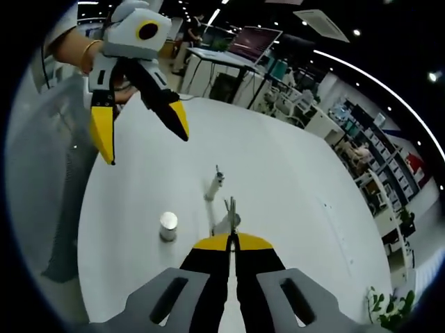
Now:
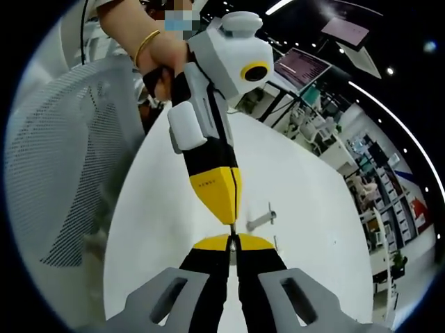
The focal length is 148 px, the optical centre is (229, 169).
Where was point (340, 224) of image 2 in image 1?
[329, 187]
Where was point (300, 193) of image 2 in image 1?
[271, 160]
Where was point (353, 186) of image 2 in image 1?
[344, 152]
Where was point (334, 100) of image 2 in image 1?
[308, 74]
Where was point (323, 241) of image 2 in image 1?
[309, 206]
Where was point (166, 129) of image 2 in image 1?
[122, 128]
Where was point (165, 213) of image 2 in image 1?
[120, 198]
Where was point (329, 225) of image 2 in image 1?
[314, 189]
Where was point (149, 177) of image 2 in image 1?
[107, 171]
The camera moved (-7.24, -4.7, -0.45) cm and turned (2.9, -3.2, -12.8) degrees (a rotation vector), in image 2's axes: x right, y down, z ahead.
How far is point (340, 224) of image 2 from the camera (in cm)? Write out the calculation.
Match in image 1: (329, 187)
Lens distortion: too large to triangulate
Estimated depth ≈ 44.4 cm
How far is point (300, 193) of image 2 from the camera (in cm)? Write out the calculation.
Match in image 1: (271, 160)
Lens distortion: too large to triangulate
Estimated depth ≈ 40.8 cm
